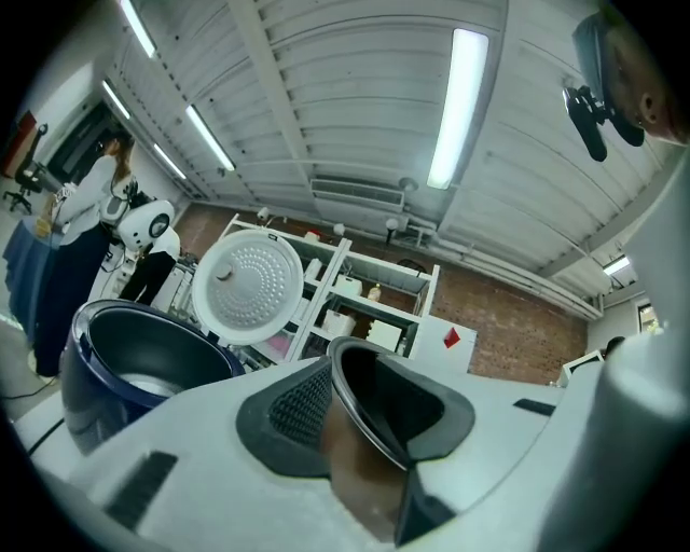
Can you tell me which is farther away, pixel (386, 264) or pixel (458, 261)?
Pixel (458, 261).
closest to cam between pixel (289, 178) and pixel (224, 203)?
Pixel (289, 178).
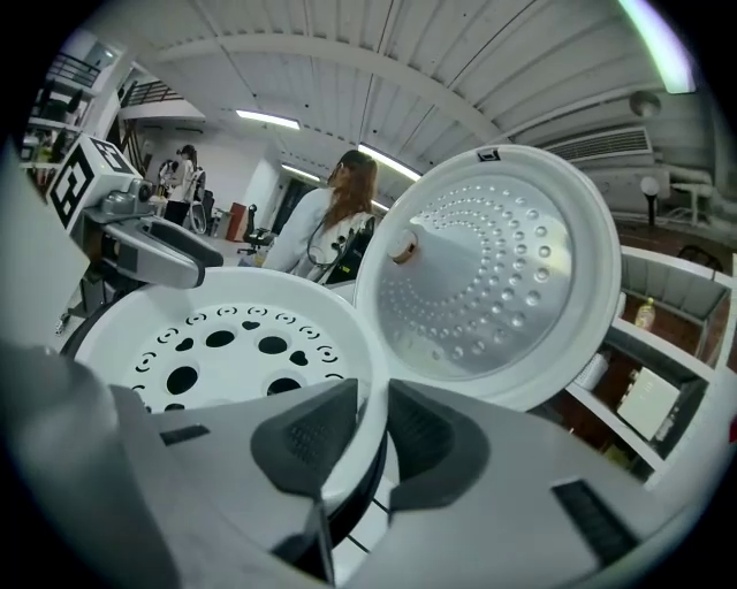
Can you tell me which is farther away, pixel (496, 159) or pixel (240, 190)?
Pixel (240, 190).
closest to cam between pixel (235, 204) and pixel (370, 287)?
Pixel (370, 287).
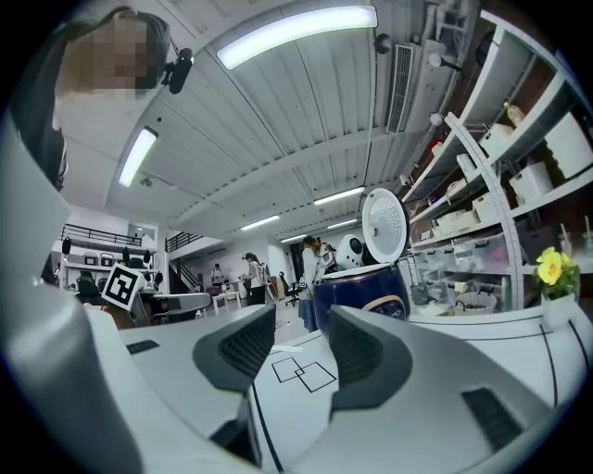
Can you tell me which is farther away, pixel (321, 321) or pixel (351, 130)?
Pixel (351, 130).
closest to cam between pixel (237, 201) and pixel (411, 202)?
Pixel (411, 202).
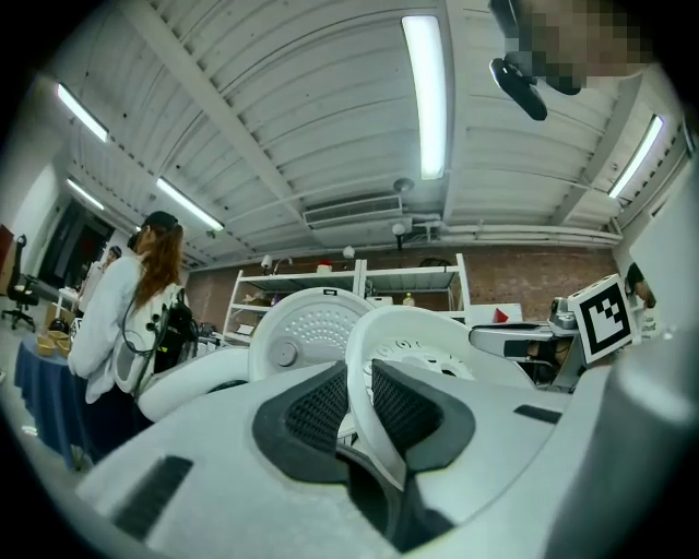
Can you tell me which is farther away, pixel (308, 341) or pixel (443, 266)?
Pixel (443, 266).
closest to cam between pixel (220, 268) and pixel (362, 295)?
Pixel (362, 295).
